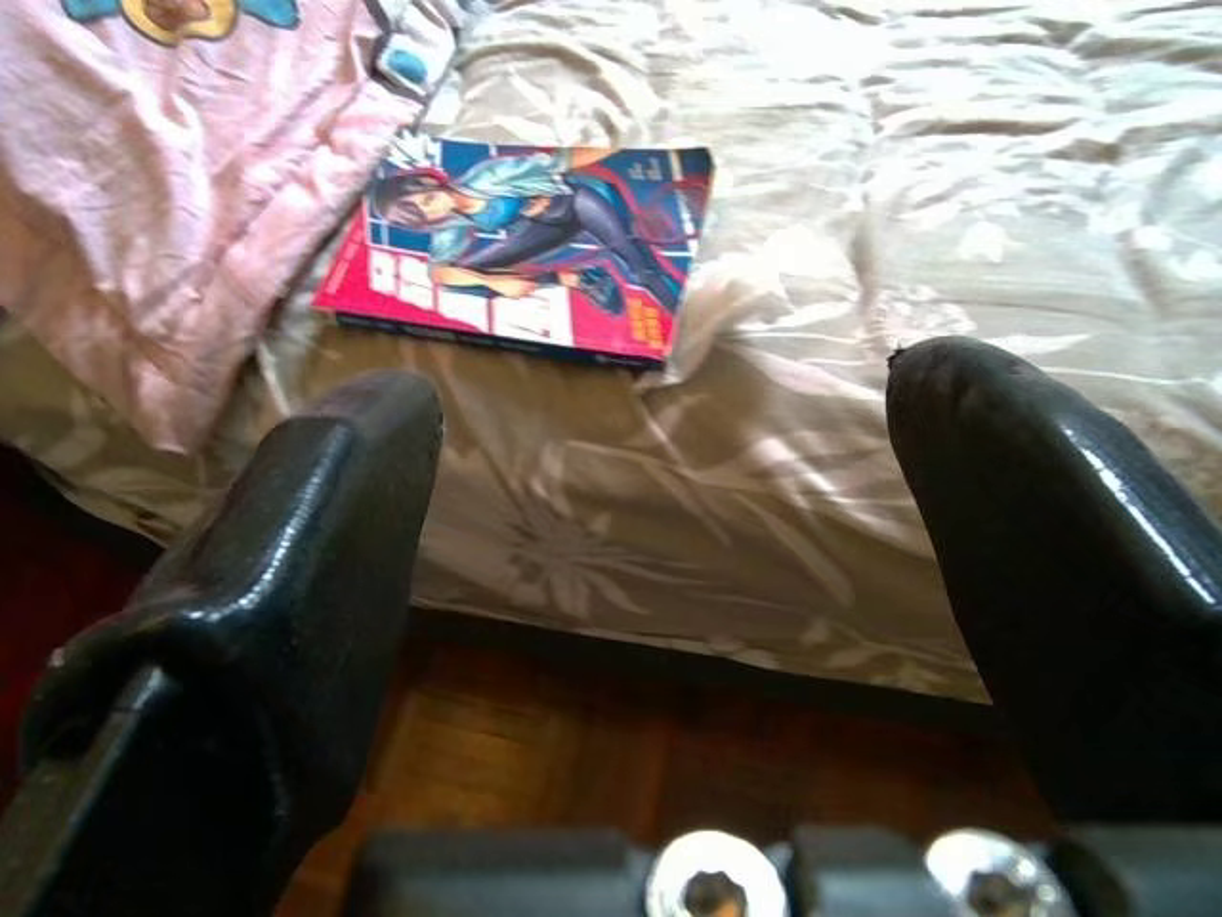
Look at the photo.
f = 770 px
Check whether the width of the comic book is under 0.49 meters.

yes

